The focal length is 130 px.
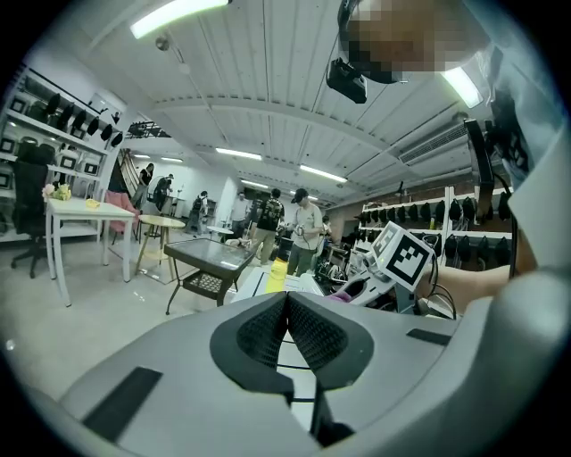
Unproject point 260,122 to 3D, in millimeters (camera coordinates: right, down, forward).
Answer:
(-517, -2136, 2366)

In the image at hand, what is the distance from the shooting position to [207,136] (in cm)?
309.6

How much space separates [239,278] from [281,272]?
2093 mm

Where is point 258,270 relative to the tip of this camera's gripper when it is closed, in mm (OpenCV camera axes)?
(-137, 163, 511)

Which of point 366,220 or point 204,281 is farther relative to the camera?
point 366,220

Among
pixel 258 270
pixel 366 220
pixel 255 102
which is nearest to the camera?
pixel 258 270

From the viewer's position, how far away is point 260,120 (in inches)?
90.87

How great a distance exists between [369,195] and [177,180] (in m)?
6.912

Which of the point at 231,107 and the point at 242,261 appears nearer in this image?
the point at 242,261

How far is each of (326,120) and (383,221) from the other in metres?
2.128

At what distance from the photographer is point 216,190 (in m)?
4.510

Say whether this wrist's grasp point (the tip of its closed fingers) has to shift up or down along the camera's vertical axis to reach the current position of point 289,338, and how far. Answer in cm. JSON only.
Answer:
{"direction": "down", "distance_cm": 20.4}

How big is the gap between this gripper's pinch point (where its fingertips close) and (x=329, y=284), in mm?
386

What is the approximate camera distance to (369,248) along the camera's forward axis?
251.0cm

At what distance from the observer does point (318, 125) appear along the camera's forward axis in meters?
1.876

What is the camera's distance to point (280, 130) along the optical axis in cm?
253.4

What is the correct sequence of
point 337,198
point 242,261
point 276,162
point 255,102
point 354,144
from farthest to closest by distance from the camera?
point 337,198 → point 276,162 → point 354,144 → point 255,102 → point 242,261

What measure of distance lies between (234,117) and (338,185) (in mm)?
3202

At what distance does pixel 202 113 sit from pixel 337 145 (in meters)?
3.026

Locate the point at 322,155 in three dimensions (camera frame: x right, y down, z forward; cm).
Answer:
(94.4, -177.4, 311.9)

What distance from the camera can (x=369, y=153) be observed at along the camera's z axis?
2426 mm

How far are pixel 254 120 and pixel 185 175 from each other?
384.1cm

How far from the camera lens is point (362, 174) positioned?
3369mm

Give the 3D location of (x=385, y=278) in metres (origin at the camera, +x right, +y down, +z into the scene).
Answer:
(0.146, 0.076, 0.162)

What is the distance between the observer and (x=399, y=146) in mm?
1842

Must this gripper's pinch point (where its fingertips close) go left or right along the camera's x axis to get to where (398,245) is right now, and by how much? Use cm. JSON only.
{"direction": "right", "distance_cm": 14.4}

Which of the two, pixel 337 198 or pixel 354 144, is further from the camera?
pixel 337 198
